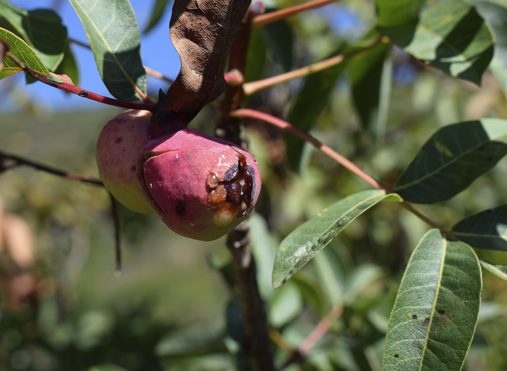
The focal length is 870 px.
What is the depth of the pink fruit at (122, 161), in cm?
21.6
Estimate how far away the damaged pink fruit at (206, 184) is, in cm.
20.2
